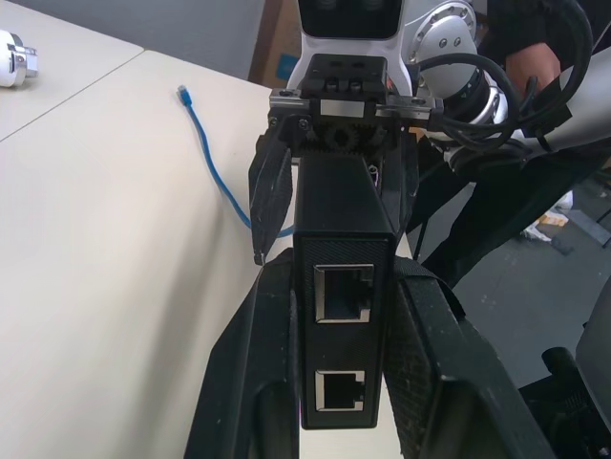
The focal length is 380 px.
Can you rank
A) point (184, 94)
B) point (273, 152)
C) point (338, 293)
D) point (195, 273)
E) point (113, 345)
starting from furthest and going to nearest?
1. point (184, 94)
2. point (195, 273)
3. point (113, 345)
4. point (273, 152)
5. point (338, 293)

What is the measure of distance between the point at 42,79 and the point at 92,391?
1.217ft

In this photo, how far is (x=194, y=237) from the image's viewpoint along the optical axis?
30.5 centimetres

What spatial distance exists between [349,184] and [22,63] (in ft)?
1.369

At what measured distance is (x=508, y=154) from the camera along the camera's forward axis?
33.6cm

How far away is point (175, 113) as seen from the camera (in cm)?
44.7

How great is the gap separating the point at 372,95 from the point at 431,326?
0.118 m

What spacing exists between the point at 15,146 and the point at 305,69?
0.282 m

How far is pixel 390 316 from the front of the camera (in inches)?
3.09

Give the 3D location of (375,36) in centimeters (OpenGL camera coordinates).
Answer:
(3.1, 8.6, -16.3)

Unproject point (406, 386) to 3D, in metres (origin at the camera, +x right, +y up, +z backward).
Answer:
(0.019, -0.028, -0.068)

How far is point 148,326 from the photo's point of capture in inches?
9.25

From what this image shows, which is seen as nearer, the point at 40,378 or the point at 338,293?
the point at 338,293

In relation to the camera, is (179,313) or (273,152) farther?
(179,313)

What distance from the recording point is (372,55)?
0.569ft

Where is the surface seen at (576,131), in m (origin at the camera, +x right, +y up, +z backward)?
(0.215, 0.080, -0.294)

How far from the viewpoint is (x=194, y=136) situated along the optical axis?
1.376 ft

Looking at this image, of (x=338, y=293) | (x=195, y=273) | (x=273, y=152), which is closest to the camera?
(x=338, y=293)

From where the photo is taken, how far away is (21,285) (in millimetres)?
228

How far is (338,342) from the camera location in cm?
7.9

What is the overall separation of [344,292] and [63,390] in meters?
0.191

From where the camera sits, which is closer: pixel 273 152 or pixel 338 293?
pixel 338 293

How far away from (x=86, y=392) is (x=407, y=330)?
0.645ft
